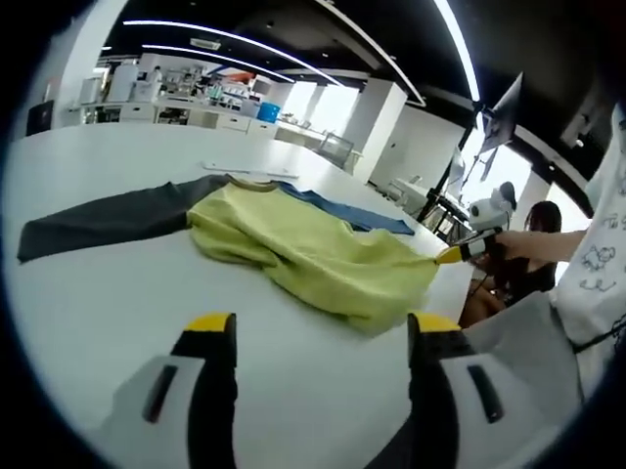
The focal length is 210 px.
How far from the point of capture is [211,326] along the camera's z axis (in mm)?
87

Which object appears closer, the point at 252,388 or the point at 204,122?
the point at 252,388

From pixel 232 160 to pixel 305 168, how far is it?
304 mm

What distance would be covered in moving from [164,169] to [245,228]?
0.29m

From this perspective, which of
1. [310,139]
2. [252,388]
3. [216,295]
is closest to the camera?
[252,388]

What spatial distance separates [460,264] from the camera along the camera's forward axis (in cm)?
57.2

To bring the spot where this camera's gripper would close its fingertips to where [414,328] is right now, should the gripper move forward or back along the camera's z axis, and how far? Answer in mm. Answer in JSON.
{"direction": "back", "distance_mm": 30}

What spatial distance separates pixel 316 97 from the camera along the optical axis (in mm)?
5415

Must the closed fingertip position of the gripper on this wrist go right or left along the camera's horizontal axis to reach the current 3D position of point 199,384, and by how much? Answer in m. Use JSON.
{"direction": "left", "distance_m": 0.041}

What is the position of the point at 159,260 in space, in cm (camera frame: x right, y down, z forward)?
(-18.3, 3.5, 18.0)

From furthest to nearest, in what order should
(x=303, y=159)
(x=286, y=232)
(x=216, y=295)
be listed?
(x=303, y=159) → (x=286, y=232) → (x=216, y=295)

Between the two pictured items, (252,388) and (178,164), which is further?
(178,164)

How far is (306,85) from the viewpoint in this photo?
551.4cm

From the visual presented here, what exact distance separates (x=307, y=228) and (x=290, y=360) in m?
0.25

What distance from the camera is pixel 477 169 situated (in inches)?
58.69

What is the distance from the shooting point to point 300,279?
0.23 m

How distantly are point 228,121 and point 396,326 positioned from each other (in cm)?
245.6

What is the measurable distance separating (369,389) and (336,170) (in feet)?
3.12

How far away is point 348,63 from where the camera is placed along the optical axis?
355.6cm

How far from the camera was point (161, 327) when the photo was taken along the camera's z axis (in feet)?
0.41

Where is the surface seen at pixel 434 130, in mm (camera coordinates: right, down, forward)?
(2783, -2420, 4034)

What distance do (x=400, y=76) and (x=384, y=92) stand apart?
55.6 cm

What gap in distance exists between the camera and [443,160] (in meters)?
4.02

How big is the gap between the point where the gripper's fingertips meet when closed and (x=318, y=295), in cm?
9.9

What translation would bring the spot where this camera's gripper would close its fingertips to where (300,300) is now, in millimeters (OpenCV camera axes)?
(-20, 31, 101)

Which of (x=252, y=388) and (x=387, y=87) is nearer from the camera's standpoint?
(x=252, y=388)

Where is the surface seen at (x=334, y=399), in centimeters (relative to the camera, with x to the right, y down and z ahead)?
(1.2, 14.7, 13.3)
